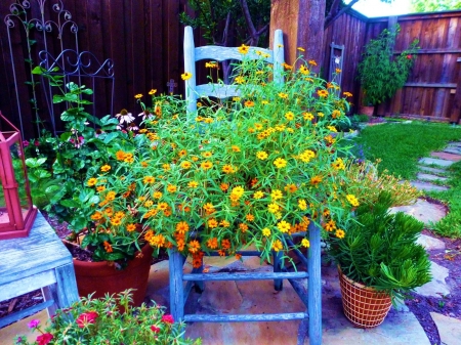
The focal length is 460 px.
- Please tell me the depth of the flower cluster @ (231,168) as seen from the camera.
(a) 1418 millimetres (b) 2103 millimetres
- (a) 1418 millimetres
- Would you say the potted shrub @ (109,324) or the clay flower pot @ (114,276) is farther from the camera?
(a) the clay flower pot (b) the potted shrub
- (a) the clay flower pot
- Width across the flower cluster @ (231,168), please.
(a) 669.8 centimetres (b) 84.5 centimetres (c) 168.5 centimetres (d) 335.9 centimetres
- (b) 84.5 centimetres
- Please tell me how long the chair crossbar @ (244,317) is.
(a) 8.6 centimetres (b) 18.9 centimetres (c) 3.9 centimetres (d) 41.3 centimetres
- (d) 41.3 centimetres
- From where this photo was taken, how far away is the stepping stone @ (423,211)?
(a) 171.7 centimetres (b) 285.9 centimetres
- (b) 285.9 centimetres
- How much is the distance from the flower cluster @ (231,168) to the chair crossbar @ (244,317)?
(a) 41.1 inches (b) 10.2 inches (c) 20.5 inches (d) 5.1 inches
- (c) 20.5 inches
